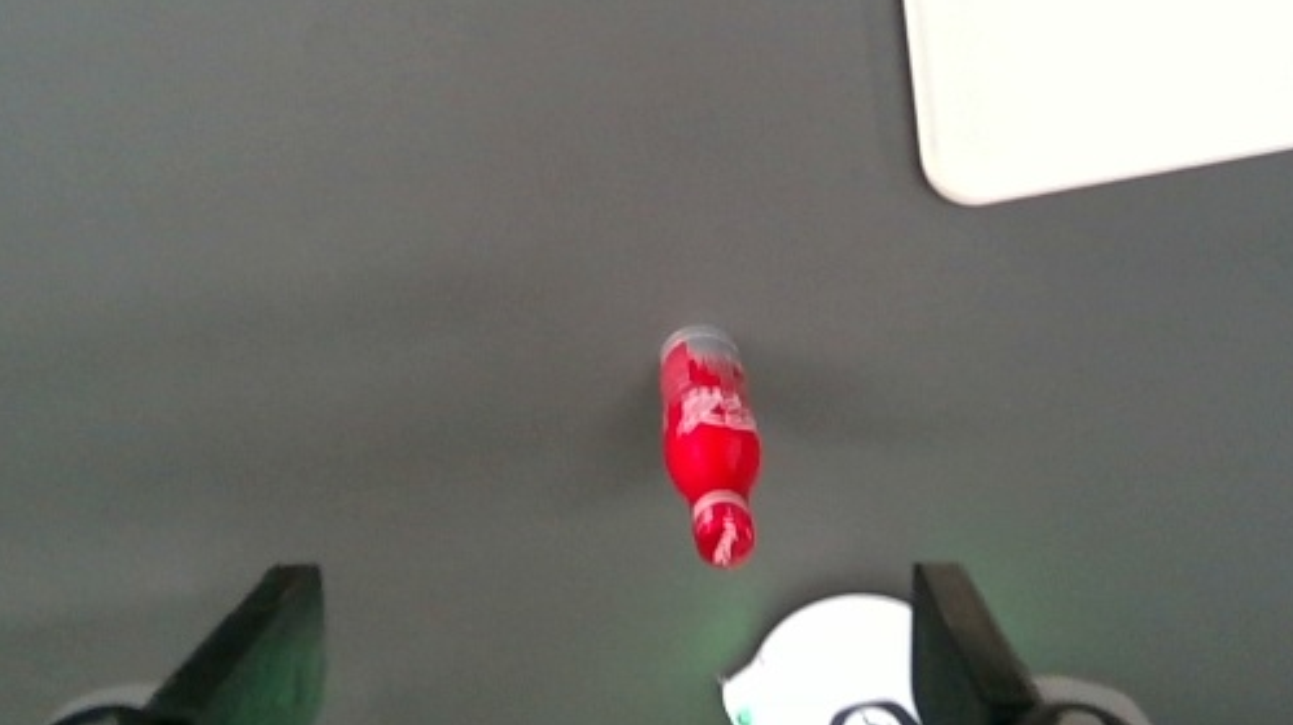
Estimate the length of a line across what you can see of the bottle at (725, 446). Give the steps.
Actual span ≈ 5.0 cm
Opposite edges: (664, 449), (760, 445)
Apparent span = √((760 − 664)² + (449 − 445)²) = 96 px
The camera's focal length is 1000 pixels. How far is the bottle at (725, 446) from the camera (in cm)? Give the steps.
Depth = focal length × actual span ÷ apparent span = 1000 × 5.0 ÷ 96 = 52.1 cm
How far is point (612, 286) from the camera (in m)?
0.613
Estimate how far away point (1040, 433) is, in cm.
65.7
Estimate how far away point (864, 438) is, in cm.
65.3
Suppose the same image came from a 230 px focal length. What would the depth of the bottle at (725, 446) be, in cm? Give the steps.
Depth = focal length × actual span ÷ apparent span = 230 × 5.0 ÷ 96 = 12.0 cm
